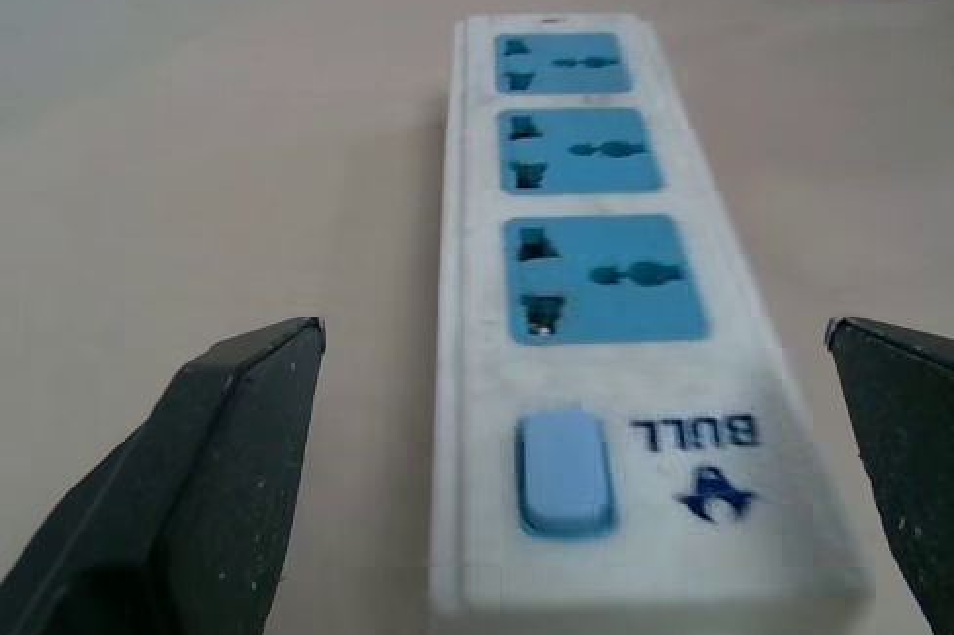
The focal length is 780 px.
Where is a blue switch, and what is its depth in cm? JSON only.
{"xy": [563, 456], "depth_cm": 10.3}
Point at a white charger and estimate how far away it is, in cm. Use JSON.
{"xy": [642, 534], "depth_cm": 9.8}
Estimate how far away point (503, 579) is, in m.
0.09
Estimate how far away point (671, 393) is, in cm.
11.4
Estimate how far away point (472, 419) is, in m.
0.11
